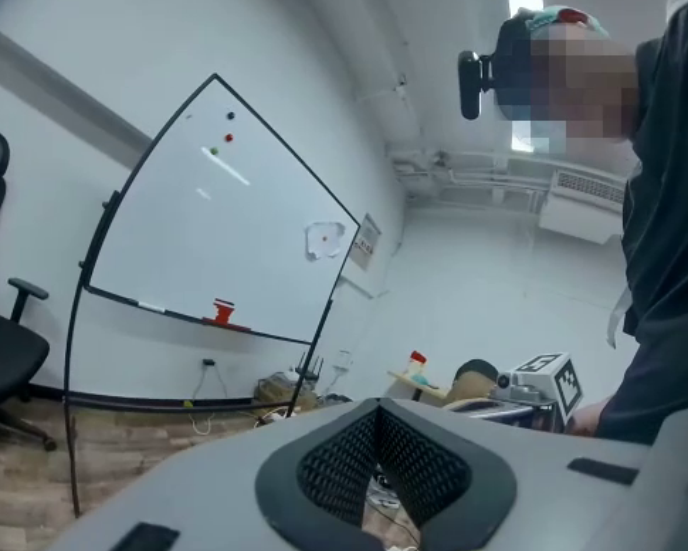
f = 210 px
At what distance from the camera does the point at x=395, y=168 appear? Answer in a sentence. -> The estimated depth of the point at x=395, y=168 from the camera is 258 cm.
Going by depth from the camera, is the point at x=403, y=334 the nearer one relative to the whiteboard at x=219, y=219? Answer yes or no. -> No
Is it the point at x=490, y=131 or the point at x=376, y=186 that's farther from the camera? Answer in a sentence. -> Comparing the point at x=376, y=186 and the point at x=490, y=131, the more distant object is the point at x=376, y=186.
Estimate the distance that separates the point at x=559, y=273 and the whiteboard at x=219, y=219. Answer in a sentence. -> Measured point to point, the point at x=559, y=273 and the whiteboard at x=219, y=219 are 311 cm apart.
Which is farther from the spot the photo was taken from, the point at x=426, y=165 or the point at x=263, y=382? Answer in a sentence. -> Between the point at x=426, y=165 and the point at x=263, y=382, the one lying at greater depth is the point at x=426, y=165.
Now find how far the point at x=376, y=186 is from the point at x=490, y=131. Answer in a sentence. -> distance from the point at x=490, y=131 to the point at x=376, y=186 is roughly 133 cm
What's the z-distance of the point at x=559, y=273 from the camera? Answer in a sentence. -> In this image, the depth of the point at x=559, y=273 is roughly 175 cm.
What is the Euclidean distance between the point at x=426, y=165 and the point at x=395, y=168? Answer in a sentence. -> The segment joining the point at x=426, y=165 and the point at x=395, y=168 has a length of 42 cm.
